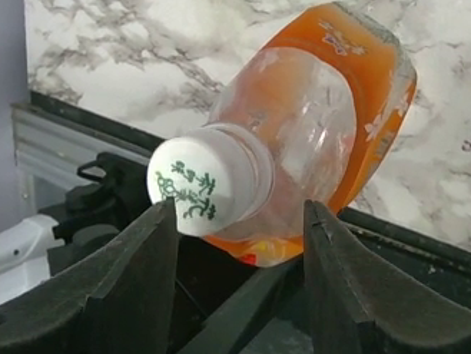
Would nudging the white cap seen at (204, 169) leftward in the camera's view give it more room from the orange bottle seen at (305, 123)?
yes
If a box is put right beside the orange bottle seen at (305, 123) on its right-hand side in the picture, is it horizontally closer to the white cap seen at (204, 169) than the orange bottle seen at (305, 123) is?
no
